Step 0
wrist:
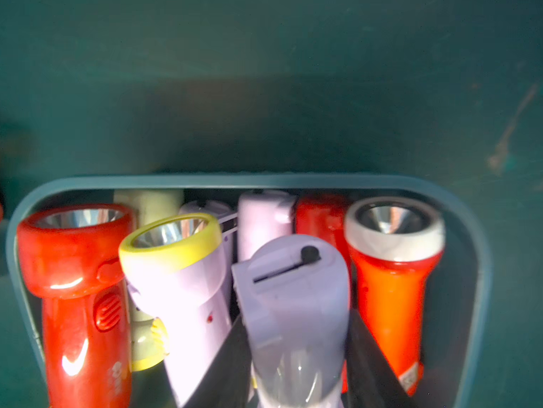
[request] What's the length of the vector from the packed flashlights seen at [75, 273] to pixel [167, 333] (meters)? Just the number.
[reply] 0.052
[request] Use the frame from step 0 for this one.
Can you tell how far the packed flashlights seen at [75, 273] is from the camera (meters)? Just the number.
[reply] 0.125
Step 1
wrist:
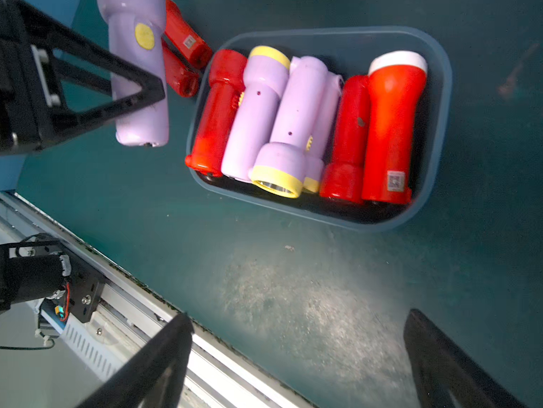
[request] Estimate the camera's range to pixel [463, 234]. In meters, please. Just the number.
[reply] 0.209
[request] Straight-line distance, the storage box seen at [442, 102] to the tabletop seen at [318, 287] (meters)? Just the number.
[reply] 0.197
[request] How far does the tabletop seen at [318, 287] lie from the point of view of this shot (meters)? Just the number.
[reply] 0.260
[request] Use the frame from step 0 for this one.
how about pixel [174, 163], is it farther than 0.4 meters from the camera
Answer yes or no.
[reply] no
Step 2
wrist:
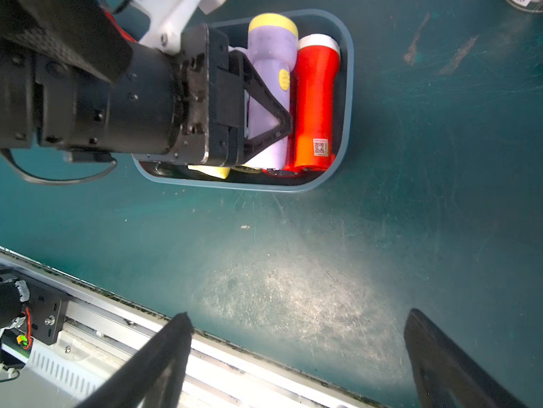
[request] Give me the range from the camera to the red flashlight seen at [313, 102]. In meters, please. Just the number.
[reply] 0.222
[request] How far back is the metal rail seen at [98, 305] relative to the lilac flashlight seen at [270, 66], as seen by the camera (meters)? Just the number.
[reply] 0.157
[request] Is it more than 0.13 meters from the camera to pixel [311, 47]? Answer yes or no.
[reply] yes
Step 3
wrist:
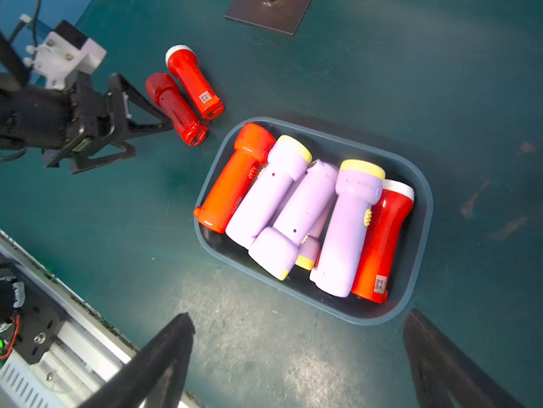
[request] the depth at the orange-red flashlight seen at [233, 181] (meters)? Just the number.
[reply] 0.274
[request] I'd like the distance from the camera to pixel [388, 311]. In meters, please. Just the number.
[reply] 0.222
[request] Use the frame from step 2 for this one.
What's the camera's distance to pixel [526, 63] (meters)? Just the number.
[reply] 0.208
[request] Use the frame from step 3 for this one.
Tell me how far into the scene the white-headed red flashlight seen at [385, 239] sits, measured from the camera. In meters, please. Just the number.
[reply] 0.243
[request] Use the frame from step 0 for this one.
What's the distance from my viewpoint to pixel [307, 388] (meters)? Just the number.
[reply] 0.080
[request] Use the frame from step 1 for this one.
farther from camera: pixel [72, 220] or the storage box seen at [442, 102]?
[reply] pixel [72, 220]
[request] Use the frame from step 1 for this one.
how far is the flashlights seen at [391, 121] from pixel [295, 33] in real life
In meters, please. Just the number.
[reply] 0.125
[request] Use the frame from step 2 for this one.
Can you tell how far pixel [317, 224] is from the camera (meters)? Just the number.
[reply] 0.268
